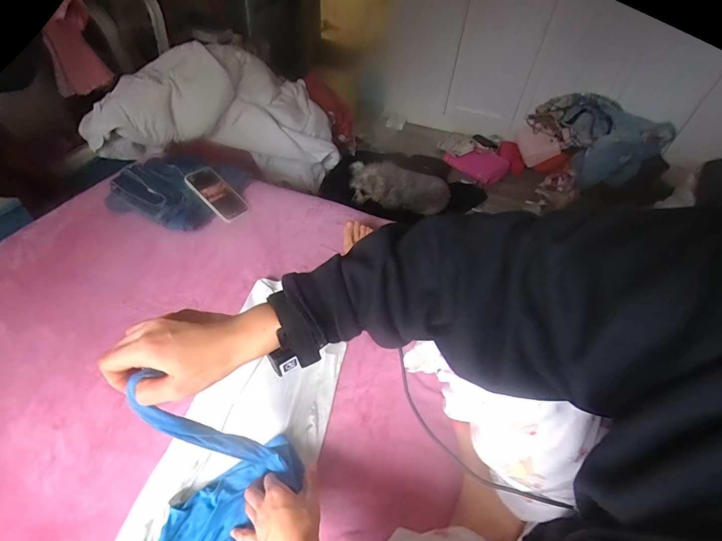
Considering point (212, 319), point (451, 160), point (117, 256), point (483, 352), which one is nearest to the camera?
point (483, 352)

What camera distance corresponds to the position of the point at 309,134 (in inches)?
56.58

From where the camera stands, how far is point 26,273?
0.72 m

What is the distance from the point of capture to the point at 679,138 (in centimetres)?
160.6

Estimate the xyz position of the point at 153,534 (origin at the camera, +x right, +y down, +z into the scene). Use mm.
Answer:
(-265, 339, 456)

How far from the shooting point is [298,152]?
1403 mm

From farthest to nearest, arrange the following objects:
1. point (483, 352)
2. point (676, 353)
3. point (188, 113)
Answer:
1. point (188, 113)
2. point (483, 352)
3. point (676, 353)

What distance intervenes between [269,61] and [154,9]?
940 millimetres

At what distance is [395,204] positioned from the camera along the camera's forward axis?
1518 mm

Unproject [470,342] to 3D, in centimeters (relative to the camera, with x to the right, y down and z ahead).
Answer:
(9.4, 6.2, 30.7)

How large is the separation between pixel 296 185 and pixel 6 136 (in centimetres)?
82.3

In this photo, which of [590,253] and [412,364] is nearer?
[590,253]

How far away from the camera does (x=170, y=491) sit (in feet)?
1.62

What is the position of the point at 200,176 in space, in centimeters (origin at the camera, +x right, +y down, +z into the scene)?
(-41.1, -24.1, 91.6)

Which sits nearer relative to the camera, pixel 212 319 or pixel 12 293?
pixel 212 319

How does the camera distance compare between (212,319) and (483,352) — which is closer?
(483,352)

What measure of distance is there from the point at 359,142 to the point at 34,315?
1693 mm

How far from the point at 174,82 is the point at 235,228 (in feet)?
2.19

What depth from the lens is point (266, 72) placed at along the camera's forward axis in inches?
56.11

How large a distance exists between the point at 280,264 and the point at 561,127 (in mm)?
1594

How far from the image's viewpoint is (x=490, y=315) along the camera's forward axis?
295 millimetres

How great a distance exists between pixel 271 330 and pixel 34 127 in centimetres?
121.3

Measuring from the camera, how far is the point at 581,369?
267 millimetres
